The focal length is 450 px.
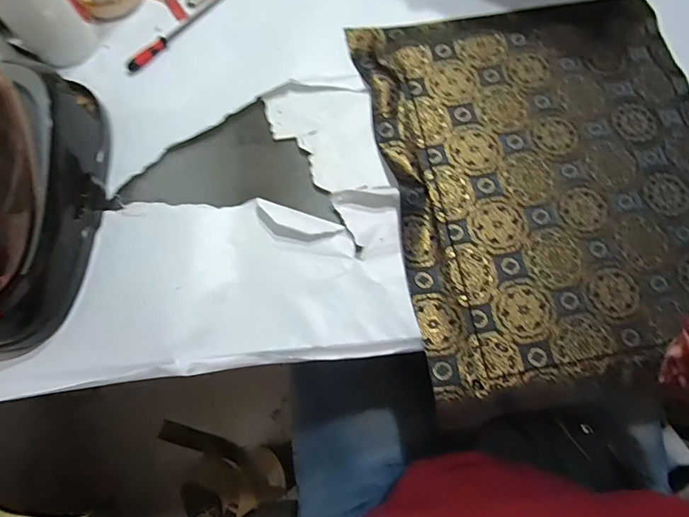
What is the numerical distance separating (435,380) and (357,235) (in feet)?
0.57

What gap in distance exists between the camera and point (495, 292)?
46.1 centimetres

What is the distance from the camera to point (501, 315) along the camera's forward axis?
1.492 ft

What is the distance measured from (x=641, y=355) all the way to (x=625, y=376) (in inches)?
1.11

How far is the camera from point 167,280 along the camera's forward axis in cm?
47.3

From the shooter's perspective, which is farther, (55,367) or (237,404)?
(237,404)

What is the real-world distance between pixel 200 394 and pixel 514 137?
98.6 cm

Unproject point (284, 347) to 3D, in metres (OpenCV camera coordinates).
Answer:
(-0.060, 0.090, 0.461)

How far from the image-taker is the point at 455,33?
56.3 centimetres

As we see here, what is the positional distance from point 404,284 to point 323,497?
0.30m

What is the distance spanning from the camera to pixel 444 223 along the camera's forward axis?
48.9cm

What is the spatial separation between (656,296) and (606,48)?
31.9 cm

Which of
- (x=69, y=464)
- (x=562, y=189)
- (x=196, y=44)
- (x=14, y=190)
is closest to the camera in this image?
(x=14, y=190)

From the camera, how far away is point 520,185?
0.50 metres

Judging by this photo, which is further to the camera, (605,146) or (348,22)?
(348,22)

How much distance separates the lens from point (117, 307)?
1.537 ft

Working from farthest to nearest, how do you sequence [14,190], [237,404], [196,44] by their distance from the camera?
[237,404] > [196,44] > [14,190]

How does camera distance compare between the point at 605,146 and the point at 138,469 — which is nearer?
the point at 605,146

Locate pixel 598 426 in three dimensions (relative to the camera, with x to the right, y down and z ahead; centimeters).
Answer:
(28.3, 18.7, 49.4)

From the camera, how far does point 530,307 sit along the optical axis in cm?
45.6

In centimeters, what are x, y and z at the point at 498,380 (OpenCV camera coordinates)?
(15.2, 12.0, 43.9)

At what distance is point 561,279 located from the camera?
46.4 cm

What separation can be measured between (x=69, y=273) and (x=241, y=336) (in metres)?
0.19
